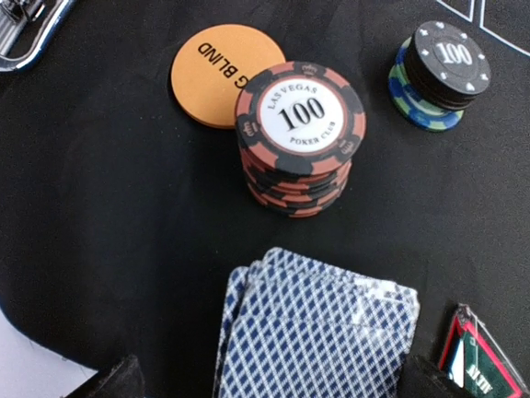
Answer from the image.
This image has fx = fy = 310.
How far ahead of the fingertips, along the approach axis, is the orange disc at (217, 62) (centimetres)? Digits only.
7.3
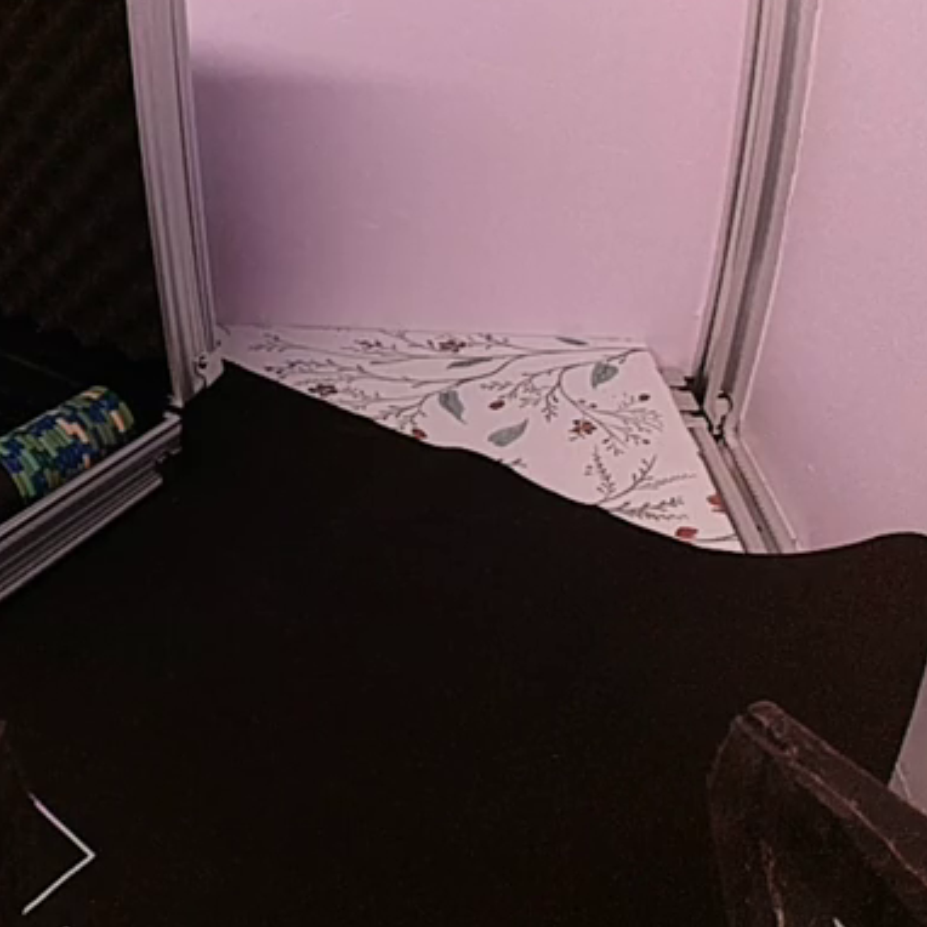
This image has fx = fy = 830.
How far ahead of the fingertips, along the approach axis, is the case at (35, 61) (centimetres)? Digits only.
28.7
